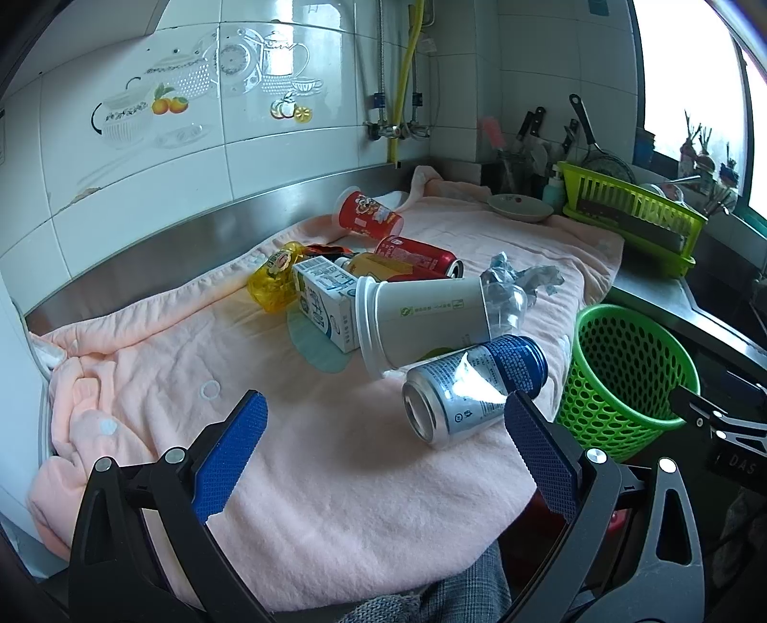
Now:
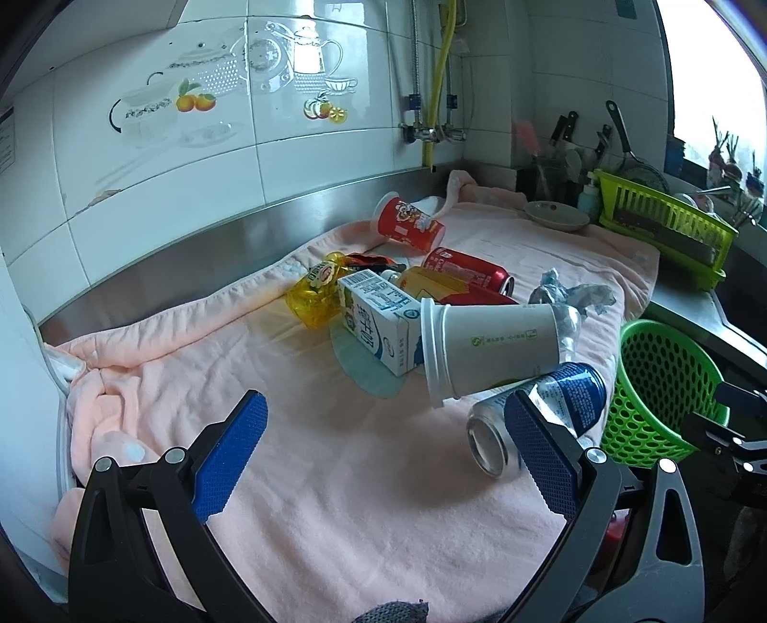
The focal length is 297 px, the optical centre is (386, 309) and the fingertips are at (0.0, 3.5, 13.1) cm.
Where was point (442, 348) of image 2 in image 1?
[374, 319]
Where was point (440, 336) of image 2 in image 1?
[372, 308]
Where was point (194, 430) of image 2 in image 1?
[162, 406]
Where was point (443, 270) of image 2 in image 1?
[393, 256]
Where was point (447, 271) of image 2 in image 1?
[396, 256]
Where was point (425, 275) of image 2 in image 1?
[374, 260]
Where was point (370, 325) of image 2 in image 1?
[319, 305]
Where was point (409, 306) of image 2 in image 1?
[353, 286]
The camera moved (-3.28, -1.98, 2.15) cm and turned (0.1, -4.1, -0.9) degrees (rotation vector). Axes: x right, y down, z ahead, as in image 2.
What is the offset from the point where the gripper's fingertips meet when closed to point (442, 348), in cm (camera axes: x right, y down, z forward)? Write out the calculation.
Same point in image 1: (374, 319)
Lens distortion: small
Without the rotation = (374, 319) rotated by (-0.1, 4.1, 0.9) degrees = (395, 319)
Disparity in x = 395 - 442 = -47 px
Pixels from centre = 395 - 386 = 9 px
Depth = (focal length * move right - pixels from centre * move ahead) / disparity = (297 * (-3.28) - 9 * 2.15) / (-47) = (-974.16 - 19.35) / (-47) = -993.51 / (-47) = 21.1 cm
Right of the camera = (x - centre x) * depth / focal length = (442 - 386) * 21.1 / 297 = 4.0 cm
Down from the camera = (y - centre y) * depth / focal length = (348 - 309) * 21.1 / 297 = 2.8 cm
Offset = (right, down, depth) - fingertips = (4.0, 2.8, 21.1) - (0.0, 3.5, 13.1) = (4.0, -0.7, 8.0) cm
Would the fingertips close on that exact spot? no
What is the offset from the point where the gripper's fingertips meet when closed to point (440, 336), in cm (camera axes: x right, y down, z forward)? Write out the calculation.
Same point in image 1: (372, 308)
Lens distortion: small
Without the rotation = (372, 308) rotated by (-0.1, 4.1, 0.9) degrees = (393, 308)
Disparity in x = 393 - 440 = -47 px
Pixels from centre = 393 - 386 = 7 px
Depth = (focal length * move right - pixels from centre * move ahead) / disparity = (297 * (-3.28) - 7 * 2.15) / (-47) = (-974.16 - 15.05) / (-47) = -989.21 / (-47) = 21.0 cm
Right of the camera = (x - centre x) * depth / focal length = (440 - 386) * 21.0 / 297 = 3.8 cm
Down from the camera = (y - centre y) * depth / focal length = (336 - 309) * 21.0 / 297 = 1.9 cm
Offset = (right, down, depth) - fingertips = (3.8, 1.9, 21.0) - (0.0, 3.5, 13.1) = (3.8, -1.6, 7.9) cm
Would the fingertips close on that exact spot? no
